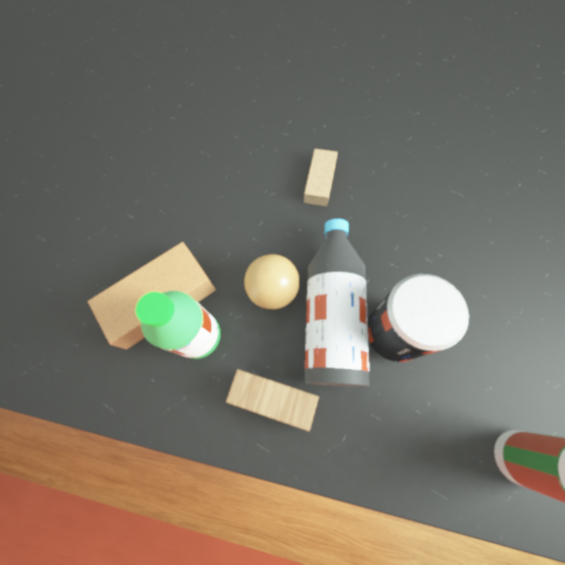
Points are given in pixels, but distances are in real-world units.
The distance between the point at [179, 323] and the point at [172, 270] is 11.6cm.
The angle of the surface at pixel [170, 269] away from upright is 90°.
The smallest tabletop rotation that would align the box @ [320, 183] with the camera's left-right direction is 78°.
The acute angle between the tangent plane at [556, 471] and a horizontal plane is 90°.
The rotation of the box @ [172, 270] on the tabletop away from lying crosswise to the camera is 36°.
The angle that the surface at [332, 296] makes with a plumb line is 76°.
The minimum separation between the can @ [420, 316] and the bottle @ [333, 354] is 0.5cm.
